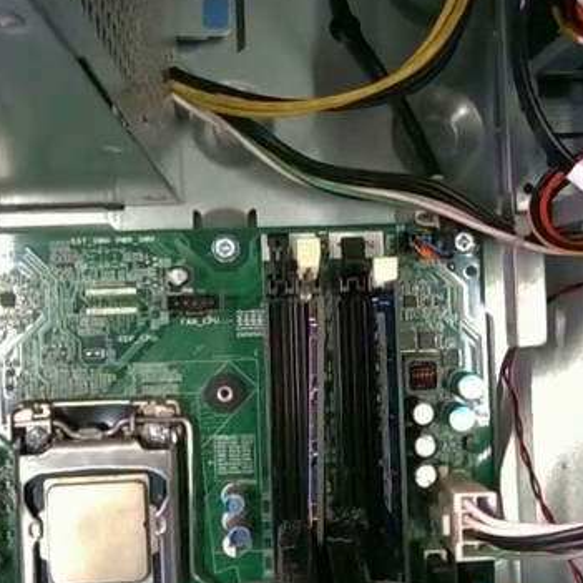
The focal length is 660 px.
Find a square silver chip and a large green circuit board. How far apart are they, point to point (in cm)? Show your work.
Square silver chip: at (95, 530), depth: about 18.9 cm
Large green circuit board: at (132, 314), depth: about 19.7 cm
Difference in the image plane: about 6.3 cm
Depth difference = 19.7 - 18.9 = 0.8 cm
Distance = sqrt(difference in the image plane^2 + depth difference^2) = sqrt(6.3^2 + 0.8^2) = 6.4 cm
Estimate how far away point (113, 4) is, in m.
0.11
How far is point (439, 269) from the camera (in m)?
0.20
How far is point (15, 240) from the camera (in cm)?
19.6
